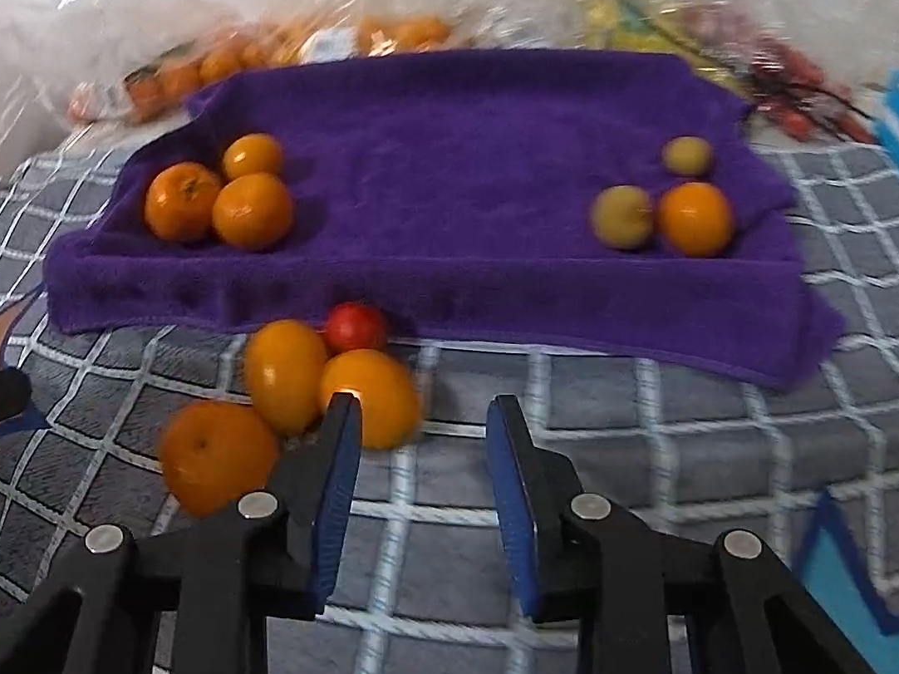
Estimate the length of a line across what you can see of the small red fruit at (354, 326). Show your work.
True size ≈ 2.3 cm
Endpoints: (322, 330), (383, 323)
Apparent size = √((383 - 322)² + (330 - 323)²) = 61 px
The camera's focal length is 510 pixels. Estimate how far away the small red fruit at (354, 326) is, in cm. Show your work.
Distance = focal length · true size / apparent size = 510 · 2.3 / 61 = 19.2 cm
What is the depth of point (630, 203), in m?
0.208
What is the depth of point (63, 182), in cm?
33.1
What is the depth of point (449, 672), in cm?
11.4
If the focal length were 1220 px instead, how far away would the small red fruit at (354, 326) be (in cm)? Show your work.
Distance = focal length · true size / apparent size = 1220 · 2.3 / 61 = 46.0 cm
